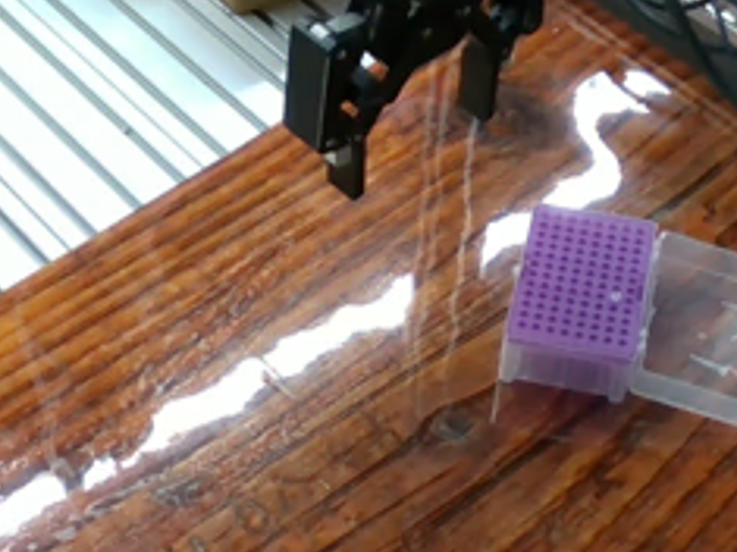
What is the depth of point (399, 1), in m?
0.646
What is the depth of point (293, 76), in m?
0.659
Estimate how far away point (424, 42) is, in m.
0.663
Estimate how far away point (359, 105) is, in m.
0.675
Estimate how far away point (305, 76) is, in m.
0.652
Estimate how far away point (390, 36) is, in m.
0.657
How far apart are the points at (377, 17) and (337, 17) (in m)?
0.018
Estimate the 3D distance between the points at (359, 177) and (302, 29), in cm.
9.1
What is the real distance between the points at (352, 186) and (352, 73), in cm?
5.9
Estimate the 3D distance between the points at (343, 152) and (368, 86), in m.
0.037
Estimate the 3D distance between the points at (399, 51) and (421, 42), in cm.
1.1
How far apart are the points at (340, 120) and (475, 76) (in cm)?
10.2
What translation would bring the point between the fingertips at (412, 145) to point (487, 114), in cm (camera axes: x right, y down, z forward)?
3.9, -1.8, 0.9
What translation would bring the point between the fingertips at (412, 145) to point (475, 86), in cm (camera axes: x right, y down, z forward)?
3.2, -3.2, 0.5
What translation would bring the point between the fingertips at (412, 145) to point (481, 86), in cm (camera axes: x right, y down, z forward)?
3.5, -3.1, 0.1
